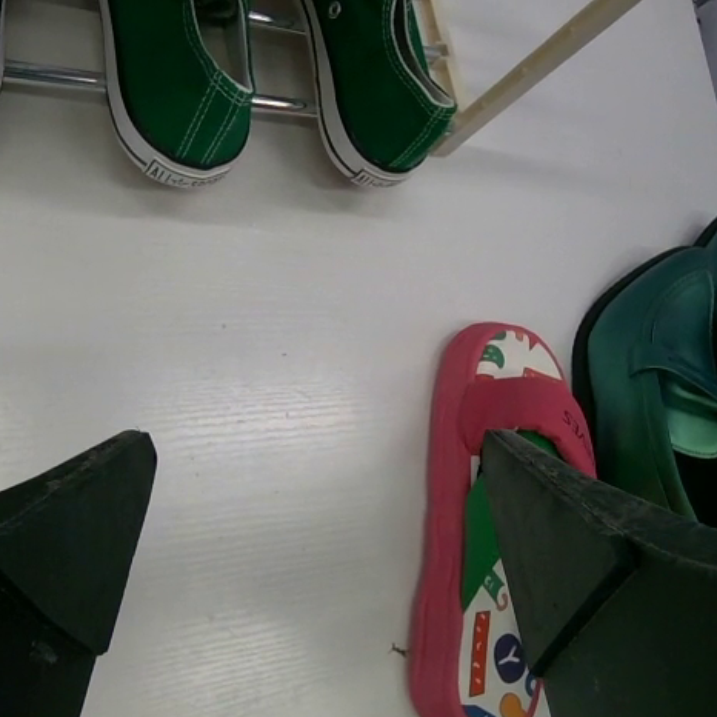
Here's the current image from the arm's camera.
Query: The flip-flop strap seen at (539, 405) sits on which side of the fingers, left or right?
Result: Right.
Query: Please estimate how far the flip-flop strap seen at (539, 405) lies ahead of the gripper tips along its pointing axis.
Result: Approximately 11.4 centimetres.
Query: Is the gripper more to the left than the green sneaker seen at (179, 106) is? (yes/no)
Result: No.
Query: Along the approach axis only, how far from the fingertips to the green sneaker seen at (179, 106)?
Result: Approximately 18.0 centimetres.
